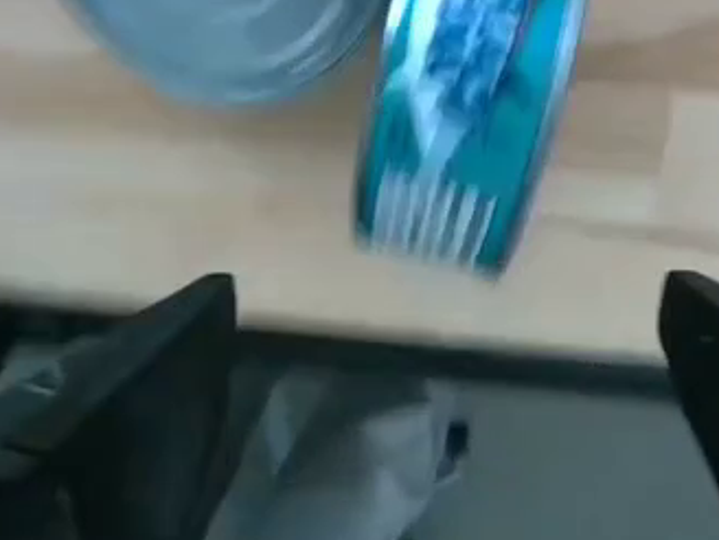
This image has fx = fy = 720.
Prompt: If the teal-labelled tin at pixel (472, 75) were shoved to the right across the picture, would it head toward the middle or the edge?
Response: The edge

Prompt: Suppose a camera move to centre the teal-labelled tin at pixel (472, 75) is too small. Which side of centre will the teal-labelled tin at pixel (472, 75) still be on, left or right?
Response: Right

